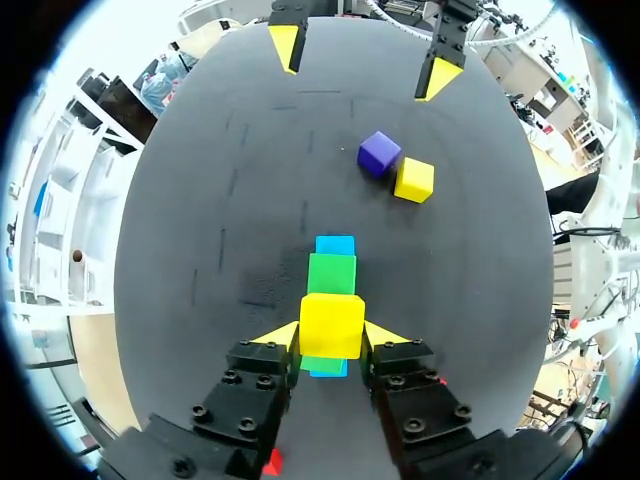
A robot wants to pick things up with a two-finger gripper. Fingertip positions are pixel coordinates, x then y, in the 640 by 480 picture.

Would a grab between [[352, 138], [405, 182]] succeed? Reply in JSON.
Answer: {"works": false, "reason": "blocked"}

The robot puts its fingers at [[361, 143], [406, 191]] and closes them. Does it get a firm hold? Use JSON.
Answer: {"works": false, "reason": "blocked"}

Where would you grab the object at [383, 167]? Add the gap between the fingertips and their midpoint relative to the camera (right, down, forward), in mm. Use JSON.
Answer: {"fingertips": [[346, 178], [407, 150]], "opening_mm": 79, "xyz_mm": [51, -84, 201]}

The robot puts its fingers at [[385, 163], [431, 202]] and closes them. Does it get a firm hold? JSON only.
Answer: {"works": false, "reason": "blocked"}

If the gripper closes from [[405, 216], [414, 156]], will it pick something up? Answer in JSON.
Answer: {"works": true}

